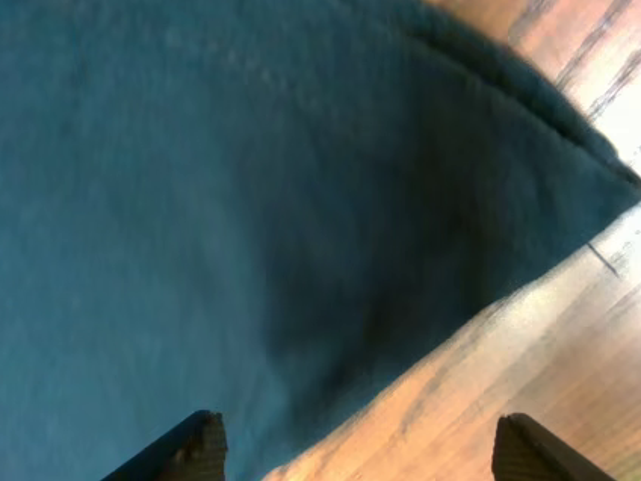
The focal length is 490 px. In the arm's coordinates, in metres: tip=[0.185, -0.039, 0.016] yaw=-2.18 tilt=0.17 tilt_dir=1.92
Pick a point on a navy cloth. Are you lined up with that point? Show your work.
Navy cloth: pixel (227, 183)
Where the gripper would land: (369, 347)
Offset right in the image ~ -0.030 m
Offset up in the image ~ 0.039 m
Image right, in the arm's axes = (cos(yaw), sin(yaw)) = (cos(-2.18), sin(-2.18)) = (-0.572, -0.820)
Image up, in the arm's axes = (-sin(yaw), cos(yaw)) = (0.820, -0.572)
Move = offset right * image right + offset up * image up = -0.030 * (-0.572, -0.820) + 0.039 * (0.820, -0.572) = (0.049, 0.002) m
Goal = tip + move = (0.185, -0.039) + (0.049, 0.002) = (0.234, -0.037) m
Distance to move = sqrt(0.049**2 + 0.002**2) = 0.049 m
Lined up (within 0.02 m)? 0.049 >= 0.02, so no
